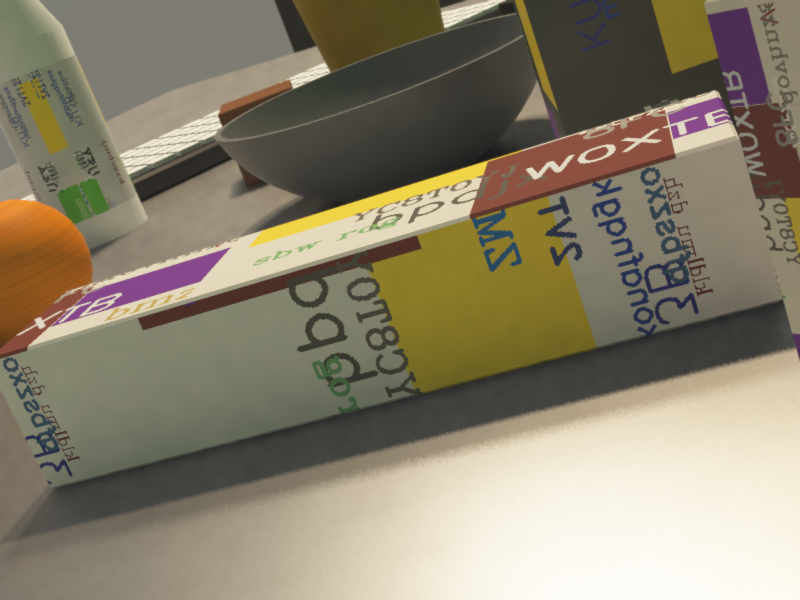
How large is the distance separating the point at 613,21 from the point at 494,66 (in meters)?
0.089

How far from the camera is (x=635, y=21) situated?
1.131 feet

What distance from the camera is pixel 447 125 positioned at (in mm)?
431

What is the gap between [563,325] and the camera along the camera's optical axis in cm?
25.9

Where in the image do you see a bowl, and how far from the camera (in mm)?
[393, 124], 423 mm

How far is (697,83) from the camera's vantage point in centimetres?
35.0

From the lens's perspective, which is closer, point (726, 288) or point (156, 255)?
point (726, 288)

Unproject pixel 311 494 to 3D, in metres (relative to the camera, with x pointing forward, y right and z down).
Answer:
(0.243, -0.019, 0.041)

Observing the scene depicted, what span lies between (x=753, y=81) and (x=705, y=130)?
0.233 ft

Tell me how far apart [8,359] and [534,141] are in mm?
253

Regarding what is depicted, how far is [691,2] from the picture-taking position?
0.343m

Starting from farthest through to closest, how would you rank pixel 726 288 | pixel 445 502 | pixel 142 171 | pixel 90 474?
pixel 142 171, pixel 90 474, pixel 726 288, pixel 445 502

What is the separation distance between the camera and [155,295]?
0.941 feet

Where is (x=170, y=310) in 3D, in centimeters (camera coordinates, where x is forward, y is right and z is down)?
(27.3, -5.4, 0.2)

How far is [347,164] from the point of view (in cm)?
43.6

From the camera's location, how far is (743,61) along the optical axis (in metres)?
0.179

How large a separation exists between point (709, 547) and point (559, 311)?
8.9 cm

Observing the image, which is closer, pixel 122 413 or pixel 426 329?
pixel 426 329
